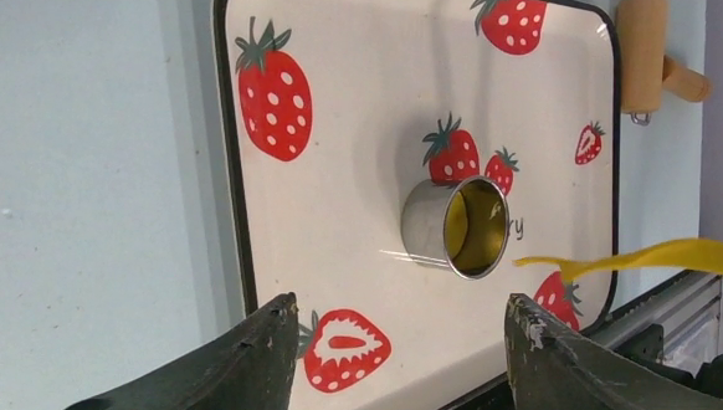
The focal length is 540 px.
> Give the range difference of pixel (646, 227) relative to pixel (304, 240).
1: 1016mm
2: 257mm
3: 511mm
2
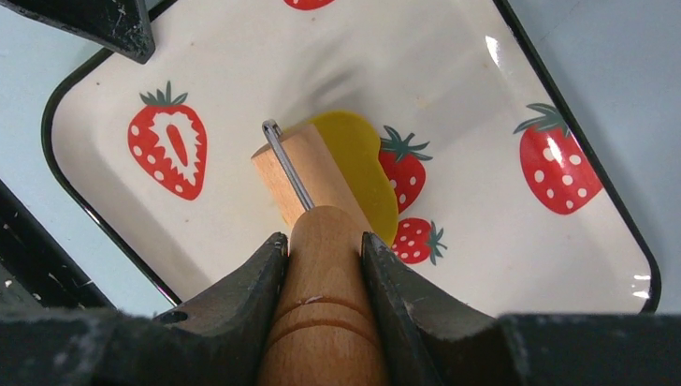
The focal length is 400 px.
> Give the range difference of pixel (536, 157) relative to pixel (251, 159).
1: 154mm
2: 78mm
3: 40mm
3
